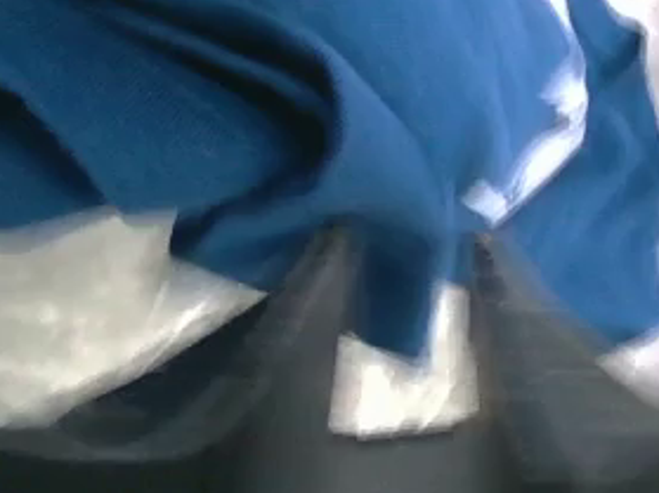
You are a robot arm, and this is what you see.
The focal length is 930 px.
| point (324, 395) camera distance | 13 centimetres |
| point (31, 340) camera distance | 32 centimetres |
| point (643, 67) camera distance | 52 centimetres |
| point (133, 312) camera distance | 34 centimetres |
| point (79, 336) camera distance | 33 centimetres |
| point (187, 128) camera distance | 17 centimetres |
